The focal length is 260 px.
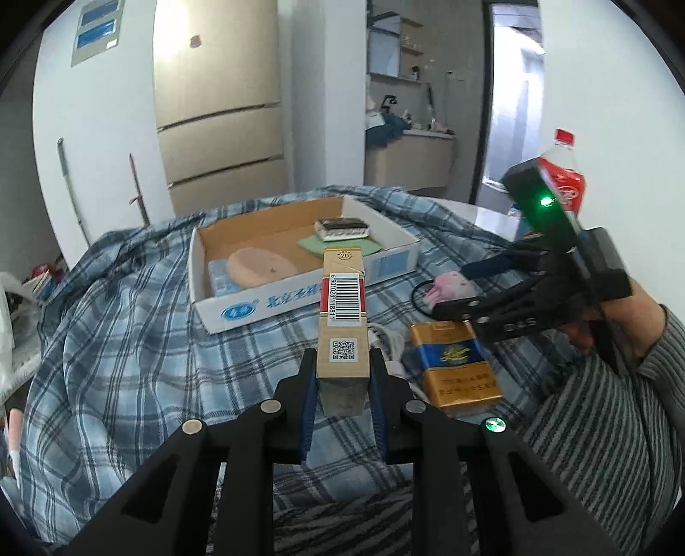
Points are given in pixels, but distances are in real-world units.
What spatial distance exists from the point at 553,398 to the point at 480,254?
0.21m

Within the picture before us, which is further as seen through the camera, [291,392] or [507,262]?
[507,262]

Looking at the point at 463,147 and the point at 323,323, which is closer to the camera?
the point at 323,323

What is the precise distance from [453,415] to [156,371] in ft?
0.78

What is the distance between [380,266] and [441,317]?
83 mm

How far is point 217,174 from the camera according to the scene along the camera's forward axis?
92.1 centimetres

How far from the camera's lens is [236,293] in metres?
0.21

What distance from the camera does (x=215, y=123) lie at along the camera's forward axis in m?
0.80

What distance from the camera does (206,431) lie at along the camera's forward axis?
6.2cm

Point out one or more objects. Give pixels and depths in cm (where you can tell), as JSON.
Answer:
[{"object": "red-capped bottle", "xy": [561, 180]}, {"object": "cardboard tray", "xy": [240, 308], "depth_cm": 21.8}]

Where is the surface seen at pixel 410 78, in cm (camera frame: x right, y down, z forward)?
(53.1, -164.5, 152.3)

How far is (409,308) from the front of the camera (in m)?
0.25

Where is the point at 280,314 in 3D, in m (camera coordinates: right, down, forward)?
(-0.060, 0.024, 0.246)

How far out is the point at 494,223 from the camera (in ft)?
1.48

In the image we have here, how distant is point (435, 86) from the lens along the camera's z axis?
5.235 ft

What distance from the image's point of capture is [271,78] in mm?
795

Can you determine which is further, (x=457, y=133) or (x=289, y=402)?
(x=457, y=133)

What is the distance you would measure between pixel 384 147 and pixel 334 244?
4.114ft
